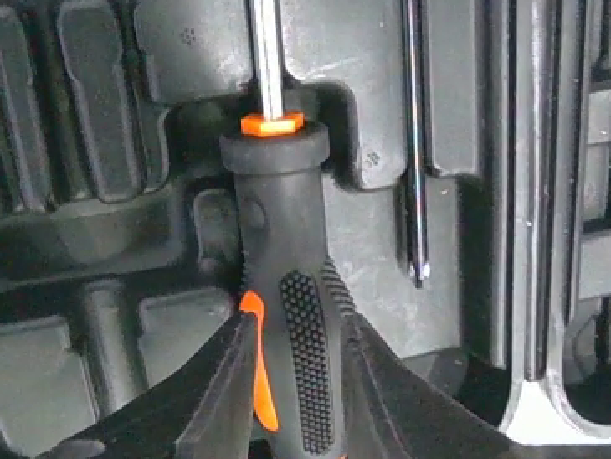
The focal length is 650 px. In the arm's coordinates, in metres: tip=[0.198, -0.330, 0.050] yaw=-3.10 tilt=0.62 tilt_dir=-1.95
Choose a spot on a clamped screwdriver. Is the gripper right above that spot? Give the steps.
Clamped screwdriver: at (295, 290)
Where the gripper would land: (286, 312)
Gap right in the image ≈ 0.002 m
Gap up in the image ≈ 0.005 m
Image right, in the arm's axes = (cos(yaw), sin(yaw)) = (cos(-3.10), sin(-3.10)) = (-0.999, -0.042)
Image up, in the arm's axes = (-sin(yaw), cos(yaw)) = (0.042, -0.999)
Move = gap right · image right + gap up · image up = 0.002 · (-0.999, -0.042) + 0.005 · (0.042, -0.999) = (-0.002, -0.005) m
Target = tip + move = (0.198, -0.330) + (-0.002, -0.005) = (0.196, -0.335) m
Length of the move = √((-0.002)² + (-0.005)²) = 0.005 m
Lined up (within 0.02 m)? 0.005 < 0.02, so yes
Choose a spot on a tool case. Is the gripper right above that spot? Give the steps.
Tool case: at (34, 39)
Where the gripper would land: (286, 312)
Gap right in the image ≈ -0.050 m
Gap up in the image ≈ 0.062 m
Image right, in the arm's axes = (cos(yaw), sin(yaw)) = (cos(-3.10), sin(-3.10)) = (-0.999, -0.042)
Image up, in the arm's axes = (-sin(yaw), cos(yaw)) = (0.042, -0.999)
Move = gap right · image right + gap up · image up = -0.050 · (-0.999, -0.042) + 0.062 · (0.042, -0.999) = (0.053, -0.060) m
Target = tip + move = (0.198, -0.330) + (0.053, -0.060) = (0.251, -0.390) m
Length of the move = √(0.053² + (-0.060)²) = 0.080 m
Lined up (within 0.02 m)? 0.080 ≥ 0.02, so no
